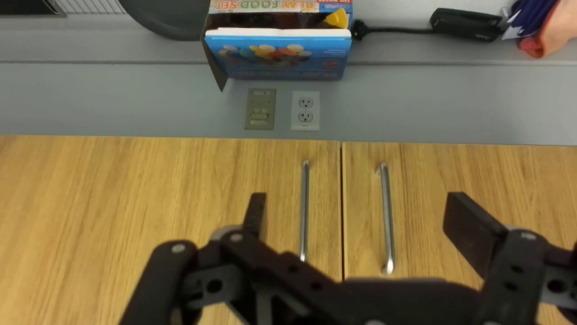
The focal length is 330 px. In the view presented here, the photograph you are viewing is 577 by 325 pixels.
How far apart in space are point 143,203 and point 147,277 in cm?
28.4

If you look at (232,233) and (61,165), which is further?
(61,165)

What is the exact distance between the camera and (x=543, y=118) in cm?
79.5

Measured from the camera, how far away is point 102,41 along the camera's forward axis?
920 millimetres

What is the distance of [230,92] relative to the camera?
850 millimetres

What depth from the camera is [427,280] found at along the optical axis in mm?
97

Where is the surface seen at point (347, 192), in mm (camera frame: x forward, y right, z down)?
(347, 60, 31)

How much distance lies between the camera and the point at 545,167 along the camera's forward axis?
0.350 metres

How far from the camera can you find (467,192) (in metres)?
0.343

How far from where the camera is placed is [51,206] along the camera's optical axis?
1.176 feet

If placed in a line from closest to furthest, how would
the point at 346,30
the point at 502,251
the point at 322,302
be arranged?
the point at 322,302
the point at 502,251
the point at 346,30

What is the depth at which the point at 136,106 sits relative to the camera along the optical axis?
2.787ft

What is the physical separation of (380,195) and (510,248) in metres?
0.241

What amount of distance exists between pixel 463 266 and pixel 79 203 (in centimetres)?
39.9

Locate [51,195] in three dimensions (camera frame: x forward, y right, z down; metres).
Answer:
(0.363, -0.261, 0.036)

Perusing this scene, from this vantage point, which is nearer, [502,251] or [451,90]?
[502,251]

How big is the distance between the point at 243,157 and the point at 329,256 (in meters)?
0.141

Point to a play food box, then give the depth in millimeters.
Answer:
(283, 56), 709 millimeters
